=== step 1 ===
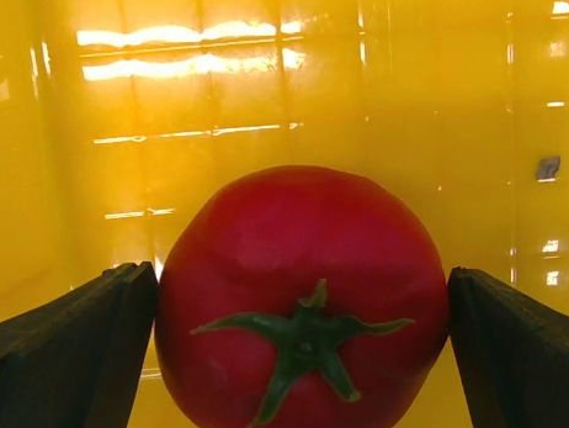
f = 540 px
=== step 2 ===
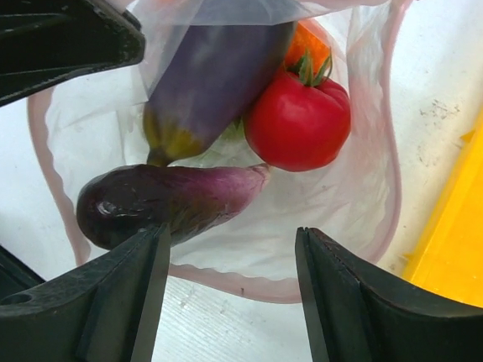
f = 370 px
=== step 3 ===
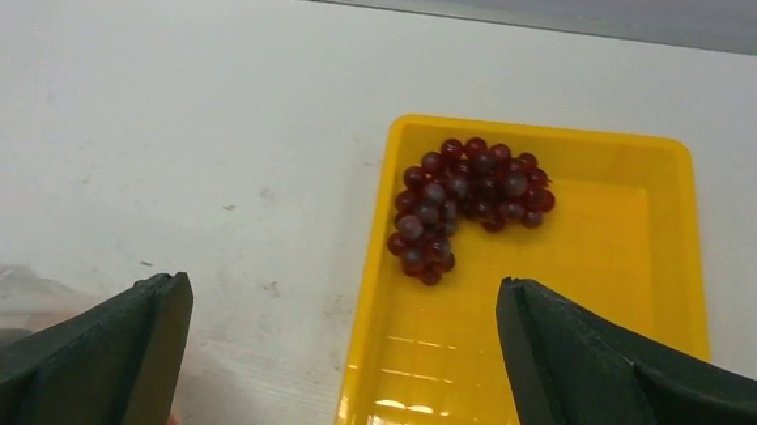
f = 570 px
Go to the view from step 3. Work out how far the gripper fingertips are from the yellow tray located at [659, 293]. 0.394 m
